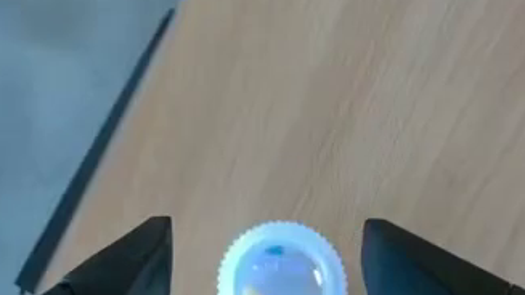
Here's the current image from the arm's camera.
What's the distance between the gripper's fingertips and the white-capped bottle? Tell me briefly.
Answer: The distance separating the white-capped bottle from the fingertips is 7.8 cm.
